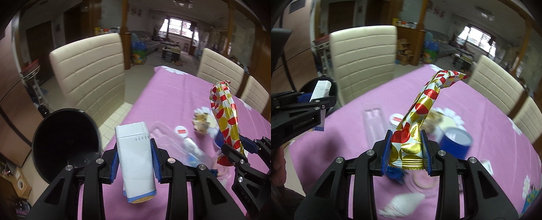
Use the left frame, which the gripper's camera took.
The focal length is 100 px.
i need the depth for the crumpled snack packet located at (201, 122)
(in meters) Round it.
Its depth is about 0.26 m.
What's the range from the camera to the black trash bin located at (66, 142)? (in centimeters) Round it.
About 32 cm from the camera.
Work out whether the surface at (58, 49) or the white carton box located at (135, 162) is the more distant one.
The surface at (58, 49), it's more distant.
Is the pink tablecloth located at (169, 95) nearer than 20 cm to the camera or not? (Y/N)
N
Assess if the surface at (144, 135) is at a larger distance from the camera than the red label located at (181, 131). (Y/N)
N
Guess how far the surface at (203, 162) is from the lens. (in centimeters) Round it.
19 cm.
